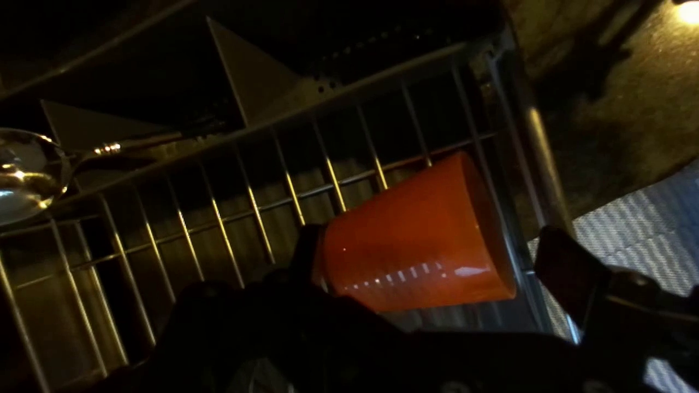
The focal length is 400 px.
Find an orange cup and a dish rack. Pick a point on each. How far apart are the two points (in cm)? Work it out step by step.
Orange cup: pixel (413, 255), depth ≈ 18.6 cm
Dish rack: pixel (190, 220), depth ≈ 29.3 cm
Offset across the image ≈ 14.8 cm
Depth offset = 29.3 − 18.6 = 10.7 cm
Distance = √(offset across the image² + depth offset²) = √(14.8² + 10.7²) = 18.3 cm
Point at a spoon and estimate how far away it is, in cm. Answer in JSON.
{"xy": [40, 167], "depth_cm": 17.1}
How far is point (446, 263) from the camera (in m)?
0.181
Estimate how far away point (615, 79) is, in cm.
25.9
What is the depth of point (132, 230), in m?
0.302
